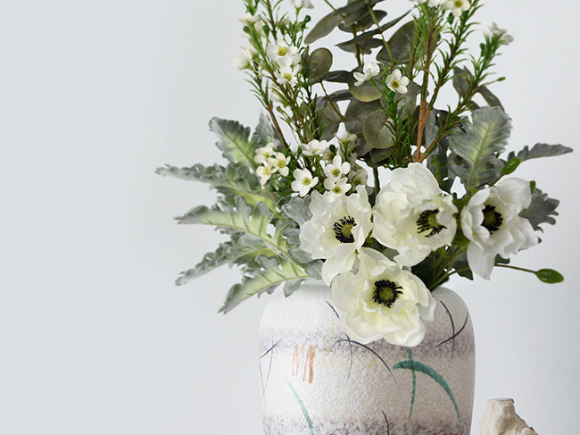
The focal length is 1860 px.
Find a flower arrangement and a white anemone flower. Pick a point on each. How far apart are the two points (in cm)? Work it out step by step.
Flower arrangement: at (368, 112), depth ≈ 166.1 cm
White anemone flower: at (383, 301), depth ≈ 156.0 cm
Offset across the image ≈ 16.0 cm
Depth offset = 166.1 − 156.0 = 10.1 cm
Total distance = √(offset across the image² + depth offset²) = √(16.0² + 10.1²) = 18.9 cm
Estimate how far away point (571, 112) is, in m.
1.889
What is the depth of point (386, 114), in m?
1.622
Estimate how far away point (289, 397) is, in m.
1.614
